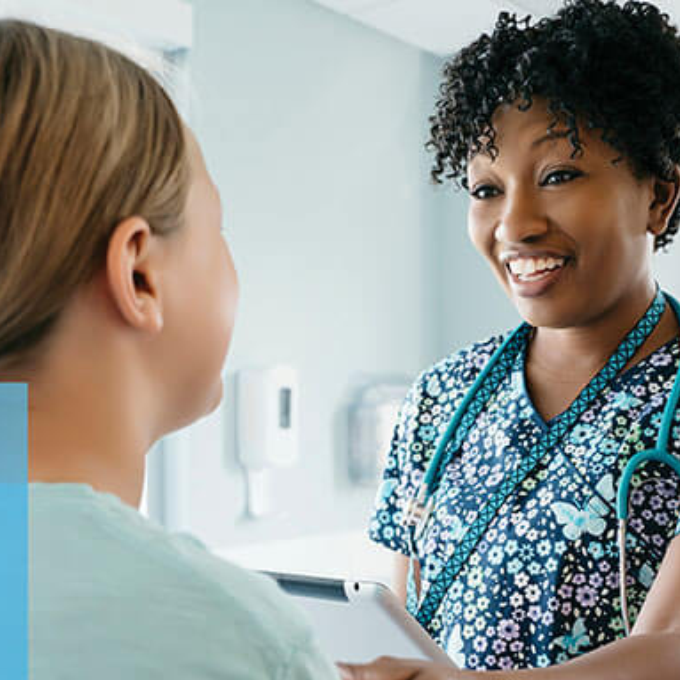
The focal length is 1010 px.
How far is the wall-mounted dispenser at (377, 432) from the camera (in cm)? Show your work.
Endpoints: (393, 378), (355, 486)
Physical span ≈ 31.7 cm
Apparent span = sqrt((393 - 355)^2 + (486 - 378)^2) = 114 px
Depth = focal length * physical span / apparent span = 1010 * 31.7 / 114 = 280.9 cm
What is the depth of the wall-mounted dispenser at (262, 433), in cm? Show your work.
Endpoints: (266, 366), (266, 515)
Physical span ≈ 36.0 cm
Apparent span = 515 - 366 = 149 px
Depth = focal length * physical span / apparent span = 1010 * 36.0 / 149 = 244.0 cm
